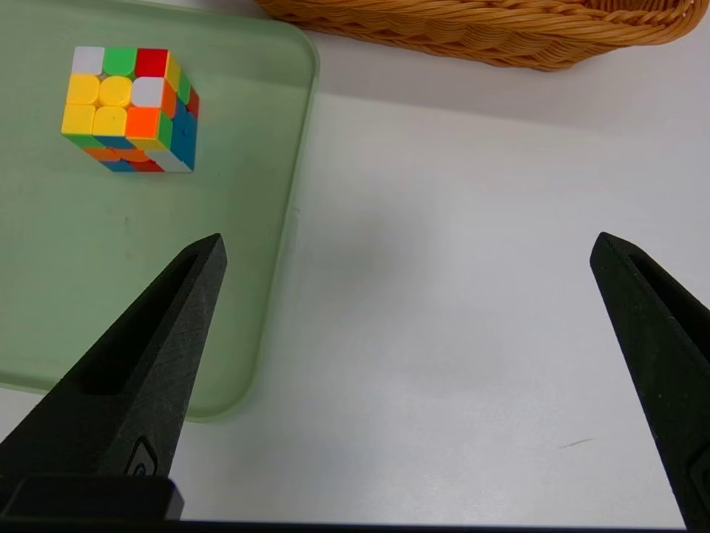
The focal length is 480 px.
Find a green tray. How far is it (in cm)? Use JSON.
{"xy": [41, 235], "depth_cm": 31.4}
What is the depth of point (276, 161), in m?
0.323
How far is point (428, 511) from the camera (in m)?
0.285
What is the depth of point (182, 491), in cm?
28.7
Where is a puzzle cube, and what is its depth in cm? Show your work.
Pixel: (133, 102)
Endpoints: (65, 107), (197, 112)
Size in the image = √((197 - 65)² + (112 - 107)²) = 132 px
Physical size ≈ 7.6 cm
Depth = focal length × physical size / size in the image = 480 × 7.6 / 132 = 27.6 cm
